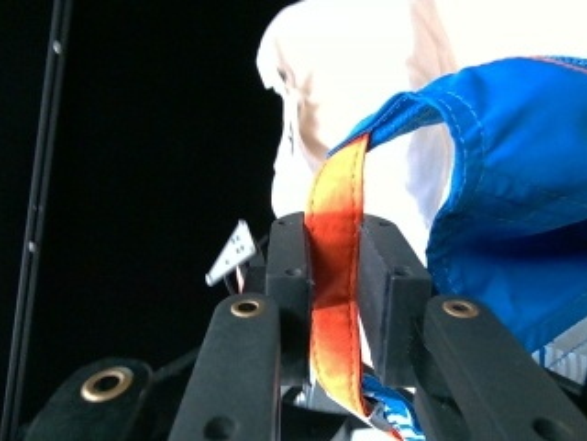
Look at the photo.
Q: Would you say pixel [127, 346] or pixel [578, 24] is farther from the camera?
A: pixel [127, 346]
Q: Check whether the distance from the camera to the small white tag located at [232, 252] exceeds 70 cm. Yes or no?
A: no
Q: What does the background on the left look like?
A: Plain black, very dark
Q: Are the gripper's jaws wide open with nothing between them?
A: No, a strip of fabric is held between them.
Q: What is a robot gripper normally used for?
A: It is used for grasping and moving objects.
Q: What depth does the camera see pixel [494, 329] at? Use centimetres.
A: 6.6 cm
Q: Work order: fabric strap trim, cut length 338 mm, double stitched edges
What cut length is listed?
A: 338 mm
Q: Tell me the distance between the small white tag located at [232, 252] and pixel [127, 346]. Use centimetres.
A: 85.3 cm
